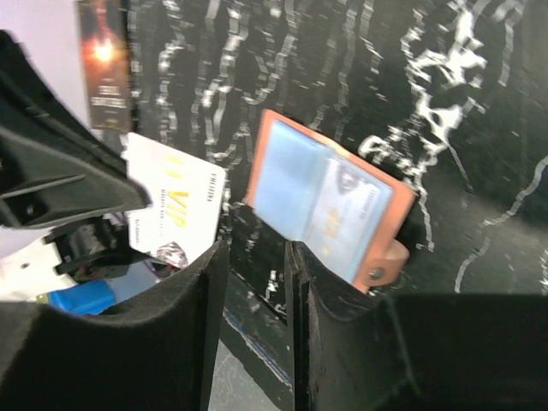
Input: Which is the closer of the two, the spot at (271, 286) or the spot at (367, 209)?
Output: the spot at (367, 209)
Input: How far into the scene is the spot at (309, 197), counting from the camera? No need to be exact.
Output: around 288 mm
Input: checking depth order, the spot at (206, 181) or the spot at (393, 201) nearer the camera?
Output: the spot at (206, 181)
